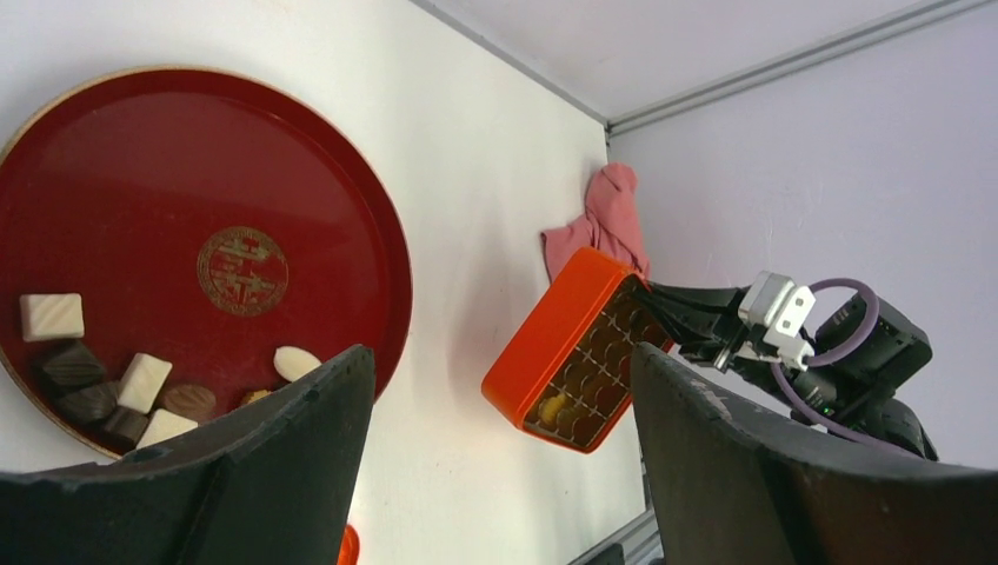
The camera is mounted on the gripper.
(1) For someone standing behind the camera and looking the same way, is the red plate at [195, 205] to their left or right?
Solution: Left
(2) Which sideways direction, right or left, would bring the gripper nearer to the white square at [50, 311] as the camera sees it?
Solution: Left
